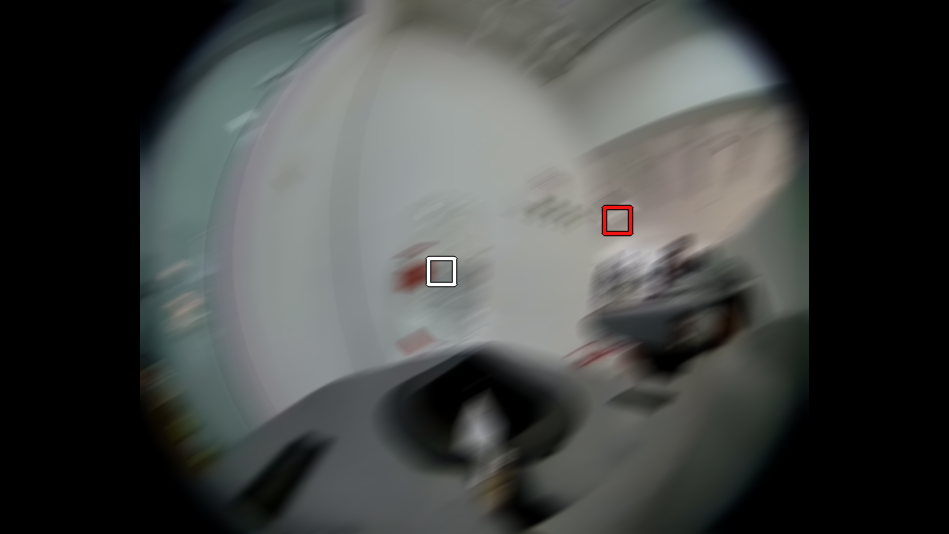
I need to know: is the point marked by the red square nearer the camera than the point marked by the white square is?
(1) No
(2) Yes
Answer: (1) No
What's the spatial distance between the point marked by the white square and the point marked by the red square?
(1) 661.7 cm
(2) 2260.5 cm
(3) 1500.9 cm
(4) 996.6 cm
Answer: (1) 661.7 cm
